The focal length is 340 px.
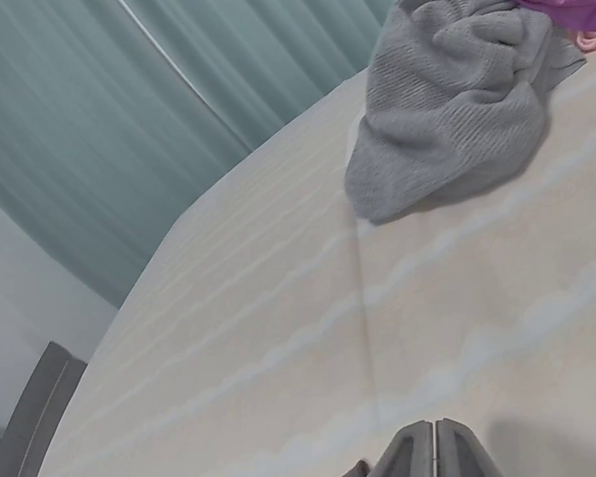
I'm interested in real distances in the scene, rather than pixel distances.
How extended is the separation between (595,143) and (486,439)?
0.560 feet

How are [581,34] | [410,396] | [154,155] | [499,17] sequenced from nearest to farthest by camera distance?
[410,396]
[499,17]
[581,34]
[154,155]

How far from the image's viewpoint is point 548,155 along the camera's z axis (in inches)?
6.34

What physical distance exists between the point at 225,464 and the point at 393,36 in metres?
0.295

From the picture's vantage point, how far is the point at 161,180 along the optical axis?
1818 mm

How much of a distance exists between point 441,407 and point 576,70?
28.4 cm

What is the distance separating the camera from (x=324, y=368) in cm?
18.5

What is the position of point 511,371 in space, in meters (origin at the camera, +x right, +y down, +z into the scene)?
(0.076, 0.050, 0.102)

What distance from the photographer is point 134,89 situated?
5.089ft

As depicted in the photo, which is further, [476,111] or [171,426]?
[171,426]

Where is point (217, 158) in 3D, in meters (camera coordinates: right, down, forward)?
(-0.402, -0.380, 1.697)

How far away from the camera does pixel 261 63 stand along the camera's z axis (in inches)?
55.11

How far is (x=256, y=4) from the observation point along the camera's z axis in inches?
49.66

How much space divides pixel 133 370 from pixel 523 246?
1.730ft

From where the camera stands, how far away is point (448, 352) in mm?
130

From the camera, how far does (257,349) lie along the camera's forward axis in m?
0.255

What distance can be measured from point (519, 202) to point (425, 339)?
3.58 inches

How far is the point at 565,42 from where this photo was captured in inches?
7.98

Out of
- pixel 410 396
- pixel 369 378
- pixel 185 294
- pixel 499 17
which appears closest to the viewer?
pixel 410 396

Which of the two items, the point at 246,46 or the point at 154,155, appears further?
the point at 154,155

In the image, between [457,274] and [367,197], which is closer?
[457,274]

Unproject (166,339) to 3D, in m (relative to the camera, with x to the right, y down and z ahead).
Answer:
(-0.177, 0.127, 0.448)

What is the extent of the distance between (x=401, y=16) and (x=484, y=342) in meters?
0.216
